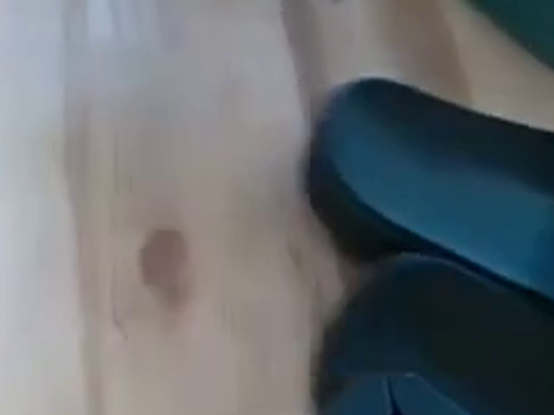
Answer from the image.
> What's the camera depth reading for the point at (x=425, y=174)?
That's 12.0 inches.
> quick q: the point at (x=511, y=413) farther from cam than the point at (x=427, y=201)? Answer yes or no.
no
> Please verify whether the lens is less than 20 inches from the point at (x=416, y=7). Answer yes or no.
yes
> distance camera the point at (x=192, y=58)
About 13.2 inches.
> Depth to the point at (x=370, y=210), please.
I'd estimate 11.4 inches.
> What distance separates the point at (x=213, y=160) from the camera?
Roughly 12.0 inches.
